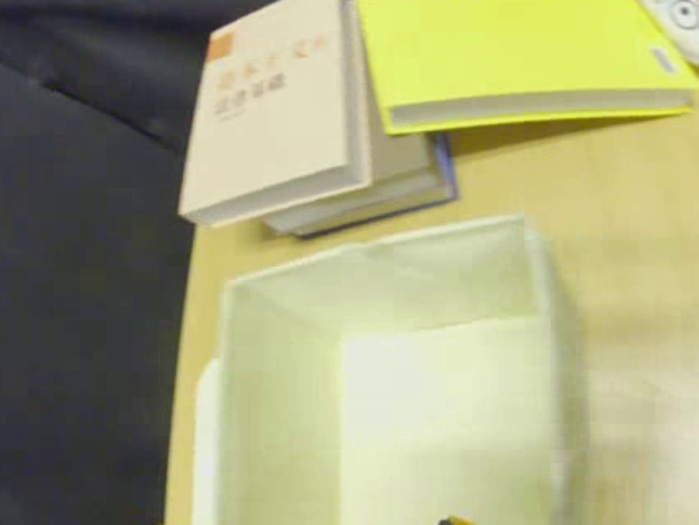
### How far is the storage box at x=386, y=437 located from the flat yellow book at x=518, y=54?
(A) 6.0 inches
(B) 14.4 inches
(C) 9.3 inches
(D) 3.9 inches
B

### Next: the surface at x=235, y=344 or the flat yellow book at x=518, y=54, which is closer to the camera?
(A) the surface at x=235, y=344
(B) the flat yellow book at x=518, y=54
A

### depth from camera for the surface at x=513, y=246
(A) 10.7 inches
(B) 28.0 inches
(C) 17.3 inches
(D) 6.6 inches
A

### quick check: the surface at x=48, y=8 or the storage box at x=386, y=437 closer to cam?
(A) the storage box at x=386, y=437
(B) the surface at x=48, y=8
A

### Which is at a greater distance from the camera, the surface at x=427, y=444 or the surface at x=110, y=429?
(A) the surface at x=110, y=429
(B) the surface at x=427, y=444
A

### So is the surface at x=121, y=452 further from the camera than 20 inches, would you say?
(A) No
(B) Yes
B

